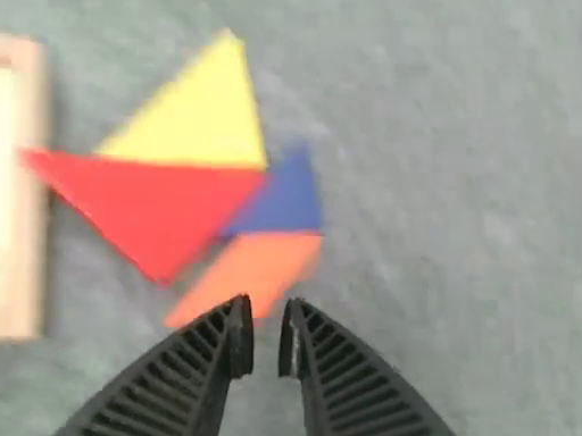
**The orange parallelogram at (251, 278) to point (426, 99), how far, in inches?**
6 in.

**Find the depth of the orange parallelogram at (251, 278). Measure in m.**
0.20 m.

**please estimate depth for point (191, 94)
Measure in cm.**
23 cm.

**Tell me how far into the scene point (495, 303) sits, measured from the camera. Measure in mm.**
242 mm.

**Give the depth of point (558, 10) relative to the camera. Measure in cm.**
34 cm.

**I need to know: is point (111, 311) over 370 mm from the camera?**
No.

